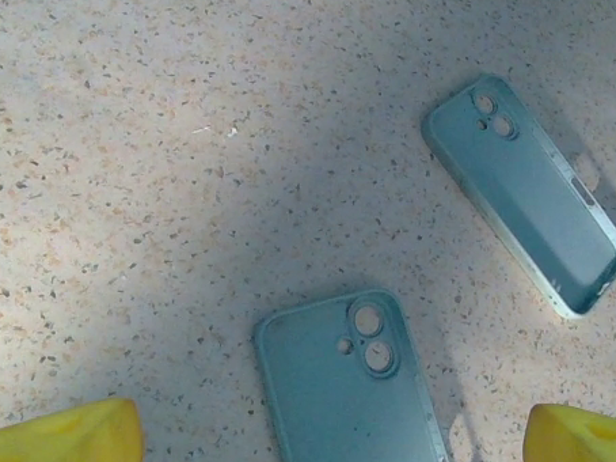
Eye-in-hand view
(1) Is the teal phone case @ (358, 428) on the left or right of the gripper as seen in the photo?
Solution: Right.
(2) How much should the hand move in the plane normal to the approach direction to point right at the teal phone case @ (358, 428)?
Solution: 1.3 centimeters to the right and 11.6 centimeters down.
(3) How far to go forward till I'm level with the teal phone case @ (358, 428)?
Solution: Around 10.9 centimeters.
